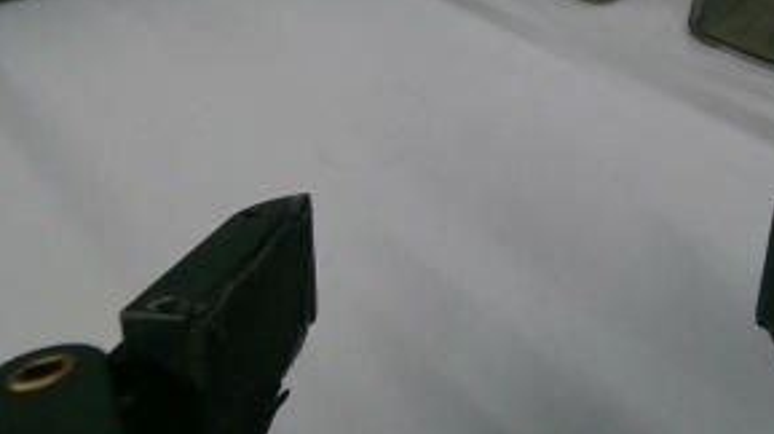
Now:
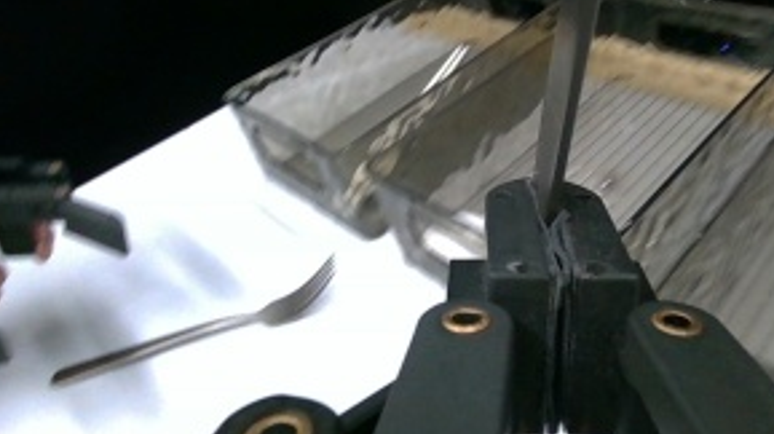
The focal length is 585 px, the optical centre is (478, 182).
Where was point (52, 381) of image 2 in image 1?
out of view
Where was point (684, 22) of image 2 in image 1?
out of view
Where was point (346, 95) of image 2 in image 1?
out of view
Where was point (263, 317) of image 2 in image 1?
out of view
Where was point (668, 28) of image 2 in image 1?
out of view
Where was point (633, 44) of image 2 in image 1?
out of view
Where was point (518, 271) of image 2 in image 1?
on the gripper
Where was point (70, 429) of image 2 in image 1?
out of view
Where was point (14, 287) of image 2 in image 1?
out of view
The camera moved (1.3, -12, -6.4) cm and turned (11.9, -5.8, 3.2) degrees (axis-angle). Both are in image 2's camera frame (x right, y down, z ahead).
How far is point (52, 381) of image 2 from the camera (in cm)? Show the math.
Same point in image 1: out of view, so can't triangulate
Depth by eye ≈ 35.7 cm
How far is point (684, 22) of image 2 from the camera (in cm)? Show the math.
Same point in image 1: out of view, so can't triangulate
Depth by eye ≈ 43.1 cm
